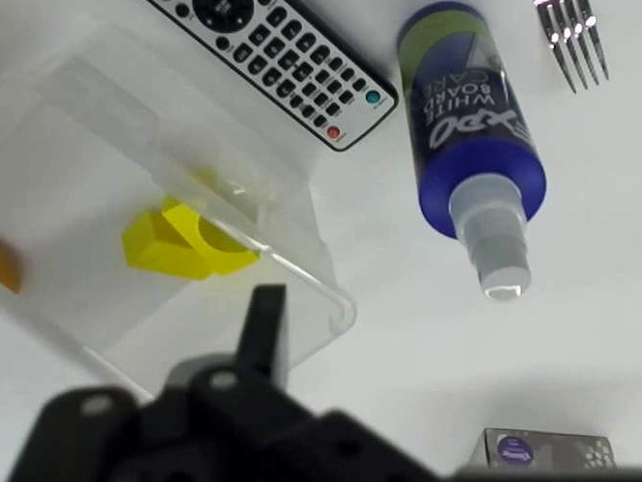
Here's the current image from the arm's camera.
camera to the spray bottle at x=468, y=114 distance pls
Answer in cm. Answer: 28.0
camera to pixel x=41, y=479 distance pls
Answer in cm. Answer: 9.3
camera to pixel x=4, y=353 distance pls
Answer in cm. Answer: 35.7
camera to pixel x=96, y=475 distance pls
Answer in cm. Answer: 9.4
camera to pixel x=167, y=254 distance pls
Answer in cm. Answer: 45.1
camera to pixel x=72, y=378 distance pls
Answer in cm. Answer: 36.9
